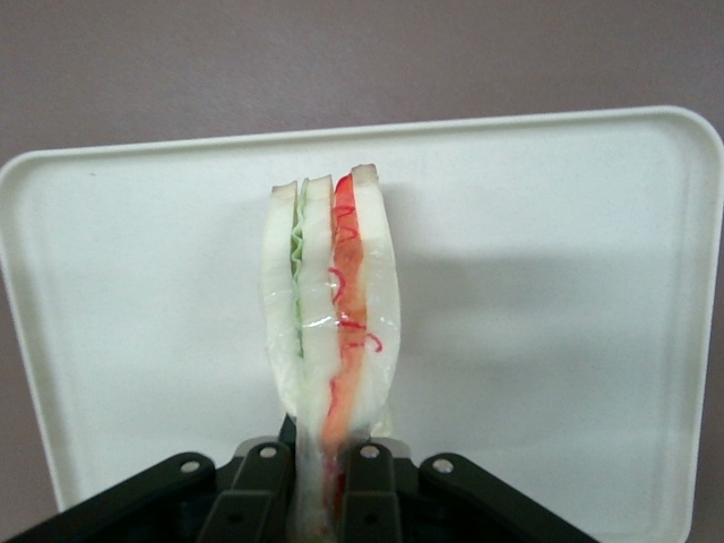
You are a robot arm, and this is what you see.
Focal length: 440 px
Where in the image can you see the tray? Don't guess: give 'none' if it isn't shown.
Answer: (543, 284)
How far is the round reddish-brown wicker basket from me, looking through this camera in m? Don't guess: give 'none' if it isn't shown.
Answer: none
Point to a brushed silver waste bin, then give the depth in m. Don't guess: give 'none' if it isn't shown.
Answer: none
Point to the sandwich, then give the depth in m. Don't guess: give 'none' if it isn't shown.
Answer: (330, 307), 0.161 m
How far is pixel (628, 139) from where the picture was taken in m?
Answer: About 0.222 m
Give me the range from the camera to pixel (391, 453). Report lengths in m.
Answer: About 0.126 m
